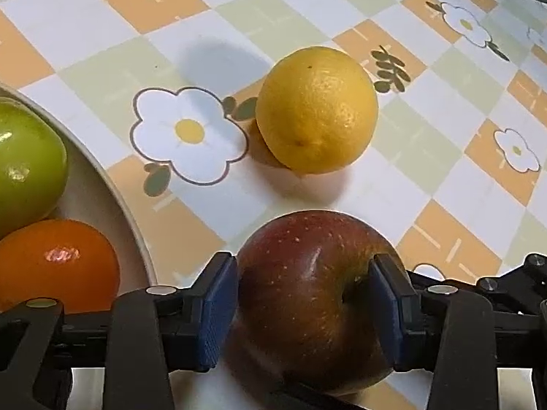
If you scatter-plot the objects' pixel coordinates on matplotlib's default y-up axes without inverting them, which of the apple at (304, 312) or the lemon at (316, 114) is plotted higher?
The apple.

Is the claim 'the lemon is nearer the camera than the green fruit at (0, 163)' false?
Yes.

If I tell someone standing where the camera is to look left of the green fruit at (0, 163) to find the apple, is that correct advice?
No.

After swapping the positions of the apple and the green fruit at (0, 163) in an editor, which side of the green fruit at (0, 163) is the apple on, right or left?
Left.

